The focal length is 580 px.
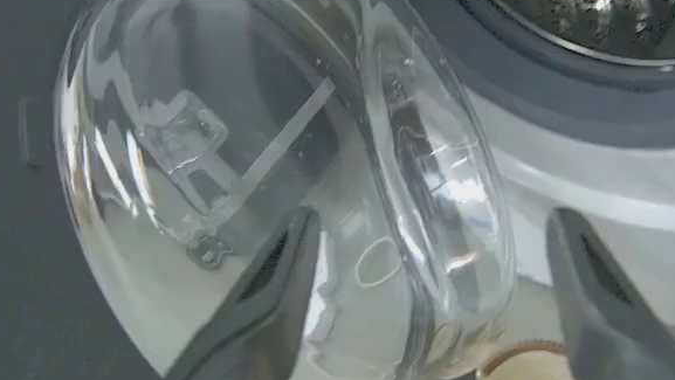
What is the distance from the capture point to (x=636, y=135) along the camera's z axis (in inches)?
16.83

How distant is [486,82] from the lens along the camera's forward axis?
48.2 cm

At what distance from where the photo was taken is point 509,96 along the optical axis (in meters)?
0.483

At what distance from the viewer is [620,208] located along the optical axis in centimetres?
50.3
